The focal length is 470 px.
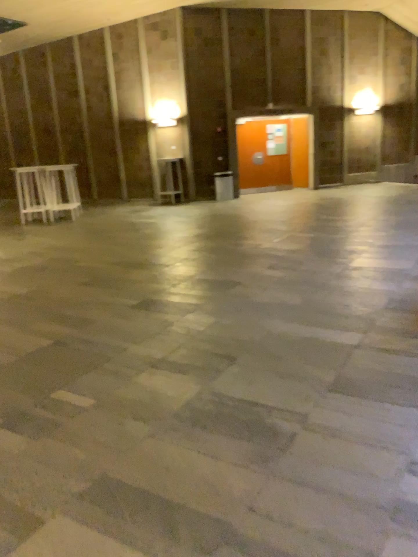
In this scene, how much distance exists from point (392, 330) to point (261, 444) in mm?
1568

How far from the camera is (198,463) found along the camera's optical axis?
74.7 inches

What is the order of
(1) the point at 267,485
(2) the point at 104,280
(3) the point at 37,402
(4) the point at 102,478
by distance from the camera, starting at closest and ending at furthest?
(1) the point at 267,485 → (4) the point at 102,478 → (3) the point at 37,402 → (2) the point at 104,280

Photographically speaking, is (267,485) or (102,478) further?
(102,478)

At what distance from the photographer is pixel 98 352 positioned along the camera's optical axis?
10.2 feet

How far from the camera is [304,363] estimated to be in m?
2.73

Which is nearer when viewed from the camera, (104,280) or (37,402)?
(37,402)

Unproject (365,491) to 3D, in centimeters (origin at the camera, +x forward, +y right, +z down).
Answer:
(167, 56, 78)

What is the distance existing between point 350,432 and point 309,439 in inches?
7.4

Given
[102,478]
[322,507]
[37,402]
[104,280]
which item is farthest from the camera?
[104,280]

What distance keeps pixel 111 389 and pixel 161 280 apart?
7.17 ft

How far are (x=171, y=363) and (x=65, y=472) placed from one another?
1.05 metres

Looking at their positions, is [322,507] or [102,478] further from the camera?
[102,478]

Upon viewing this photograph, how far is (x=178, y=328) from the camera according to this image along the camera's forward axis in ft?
11.3

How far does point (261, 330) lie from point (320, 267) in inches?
69.7

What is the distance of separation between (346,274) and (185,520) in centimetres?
339

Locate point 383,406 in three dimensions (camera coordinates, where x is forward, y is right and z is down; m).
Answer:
(2.23, 0.84, 0.64)

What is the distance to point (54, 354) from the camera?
3133 millimetres

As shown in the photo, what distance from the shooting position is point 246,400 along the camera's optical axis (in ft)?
7.79

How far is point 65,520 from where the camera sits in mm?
1640

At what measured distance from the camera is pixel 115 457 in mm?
1985

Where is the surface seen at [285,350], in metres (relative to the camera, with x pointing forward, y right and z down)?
(2.94, 0.49, 0.49)

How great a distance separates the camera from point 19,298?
14.4ft
